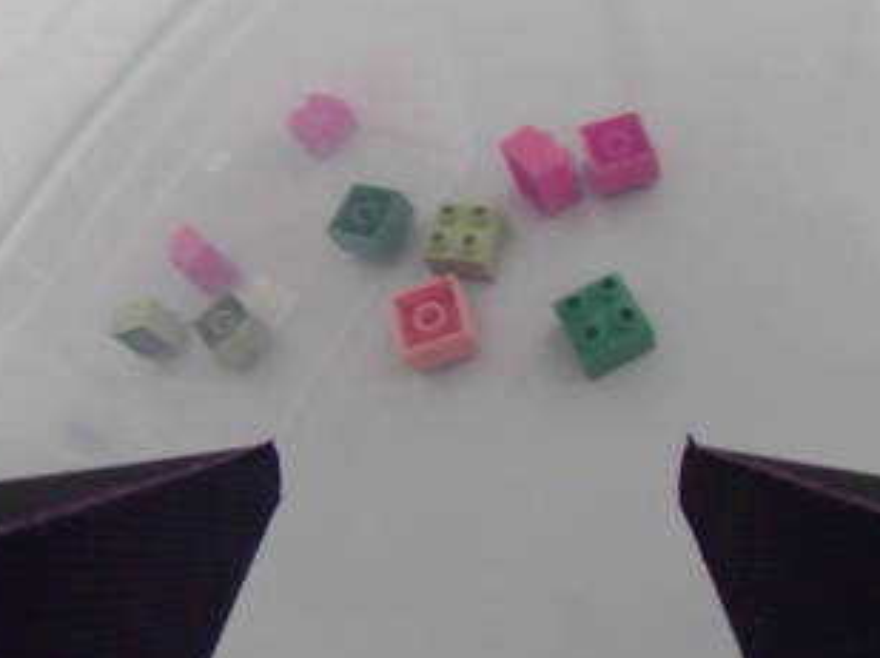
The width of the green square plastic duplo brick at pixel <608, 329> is 31 mm.
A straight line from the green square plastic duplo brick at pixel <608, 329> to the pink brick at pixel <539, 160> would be 89 mm long.
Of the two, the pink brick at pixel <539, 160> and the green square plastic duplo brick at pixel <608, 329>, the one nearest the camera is the green square plastic duplo brick.
